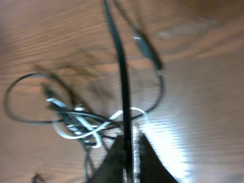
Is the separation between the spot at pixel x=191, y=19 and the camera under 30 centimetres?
Yes
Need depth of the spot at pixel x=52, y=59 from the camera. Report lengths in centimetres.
The range from the camera to the spot at pixel x=52, y=59 is 30.9 centimetres.
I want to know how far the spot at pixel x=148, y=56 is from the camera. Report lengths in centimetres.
The spot at pixel x=148, y=56 appears at a camera distance of 25.3 centimetres.
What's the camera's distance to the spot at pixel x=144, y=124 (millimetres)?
Relative to the camera, the spot at pixel x=144, y=124 sits at a depth of 272 millimetres.
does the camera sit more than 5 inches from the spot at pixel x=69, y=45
Yes
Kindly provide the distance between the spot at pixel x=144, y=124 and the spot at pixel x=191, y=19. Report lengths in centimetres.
The distance from the spot at pixel x=144, y=124 to the spot at pixel x=191, y=19 is 17.3 centimetres.
